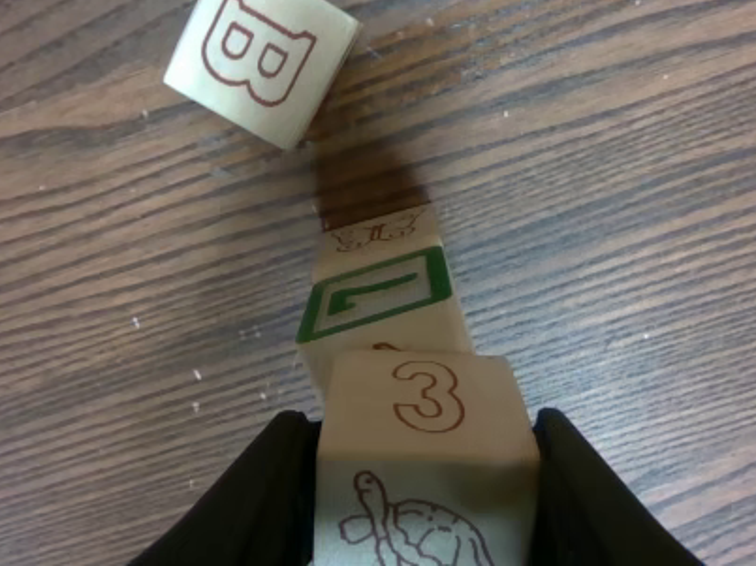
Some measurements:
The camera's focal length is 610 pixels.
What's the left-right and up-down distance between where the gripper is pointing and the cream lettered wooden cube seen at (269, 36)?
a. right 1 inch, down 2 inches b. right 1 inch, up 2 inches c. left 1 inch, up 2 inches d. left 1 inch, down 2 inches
c
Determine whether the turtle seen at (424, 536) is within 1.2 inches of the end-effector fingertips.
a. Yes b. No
a
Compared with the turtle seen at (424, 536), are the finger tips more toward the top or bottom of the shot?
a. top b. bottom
a
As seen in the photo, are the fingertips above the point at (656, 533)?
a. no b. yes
b
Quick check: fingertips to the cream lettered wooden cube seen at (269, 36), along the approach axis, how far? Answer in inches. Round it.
2 inches
